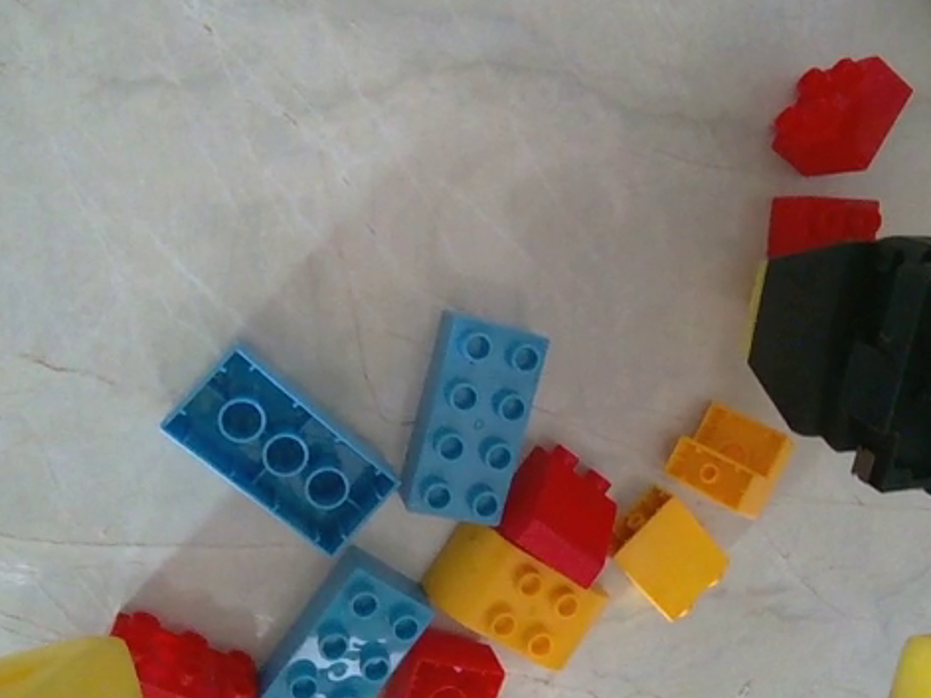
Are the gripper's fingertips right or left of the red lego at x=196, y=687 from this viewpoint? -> right
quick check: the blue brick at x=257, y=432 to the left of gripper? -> yes
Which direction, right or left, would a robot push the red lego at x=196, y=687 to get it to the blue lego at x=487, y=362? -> right
